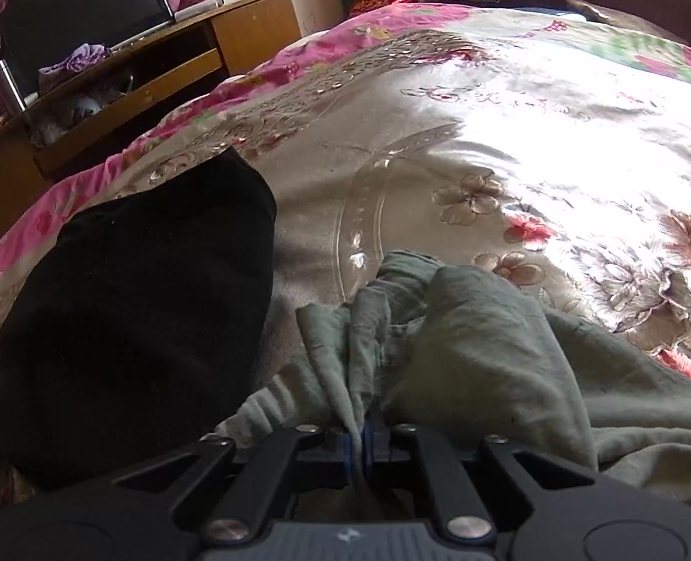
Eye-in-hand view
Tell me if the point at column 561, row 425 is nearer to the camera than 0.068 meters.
No

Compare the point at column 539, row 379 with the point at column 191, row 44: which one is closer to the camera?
The point at column 539, row 379

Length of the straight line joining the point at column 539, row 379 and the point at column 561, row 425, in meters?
About 0.015 meters

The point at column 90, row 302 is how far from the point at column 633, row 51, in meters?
About 0.975 meters

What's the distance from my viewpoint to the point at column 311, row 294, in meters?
About 0.259 meters

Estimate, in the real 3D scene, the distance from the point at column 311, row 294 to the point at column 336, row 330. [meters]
About 0.111 meters

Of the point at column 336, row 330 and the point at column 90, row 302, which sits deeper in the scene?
The point at column 90, row 302

